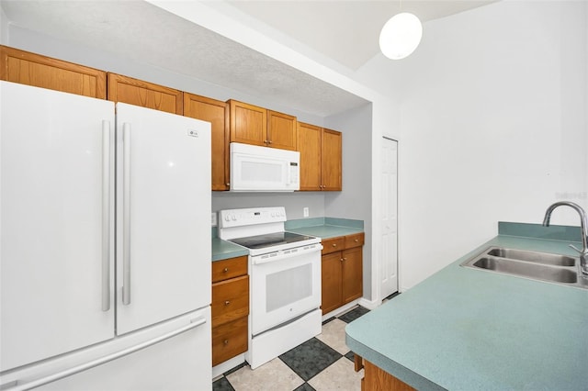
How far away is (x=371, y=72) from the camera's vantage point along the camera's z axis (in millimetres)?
2645

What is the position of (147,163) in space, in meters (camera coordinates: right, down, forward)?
(-0.75, -0.16, 1.17)

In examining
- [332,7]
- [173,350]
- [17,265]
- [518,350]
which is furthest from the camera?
[332,7]

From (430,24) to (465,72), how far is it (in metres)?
0.67

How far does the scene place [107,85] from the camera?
1512mm

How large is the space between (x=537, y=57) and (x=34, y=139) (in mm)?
3690

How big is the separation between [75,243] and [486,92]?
3.56m

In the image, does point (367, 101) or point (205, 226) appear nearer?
point (205, 226)

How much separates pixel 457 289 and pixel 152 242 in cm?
148

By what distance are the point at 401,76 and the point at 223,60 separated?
7.58 ft

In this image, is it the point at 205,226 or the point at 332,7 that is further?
the point at 332,7

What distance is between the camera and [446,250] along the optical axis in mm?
2754

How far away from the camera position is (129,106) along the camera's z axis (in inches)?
44.1

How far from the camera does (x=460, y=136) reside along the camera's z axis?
8.60 ft

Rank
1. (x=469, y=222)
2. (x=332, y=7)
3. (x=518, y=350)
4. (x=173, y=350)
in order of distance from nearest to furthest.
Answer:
(x=518, y=350), (x=173, y=350), (x=332, y=7), (x=469, y=222)

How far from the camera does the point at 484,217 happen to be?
97.0 inches

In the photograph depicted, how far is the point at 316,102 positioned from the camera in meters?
2.76

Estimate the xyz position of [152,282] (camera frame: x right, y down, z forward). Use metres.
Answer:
(-0.73, 0.45, 1.18)

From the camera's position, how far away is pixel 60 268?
37.3 inches

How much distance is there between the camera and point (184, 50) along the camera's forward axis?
1767 millimetres

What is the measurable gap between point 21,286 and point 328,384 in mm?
1829

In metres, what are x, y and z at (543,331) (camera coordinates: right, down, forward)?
(0.77, 0.42, 0.70)

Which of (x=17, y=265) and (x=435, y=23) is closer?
(x=17, y=265)
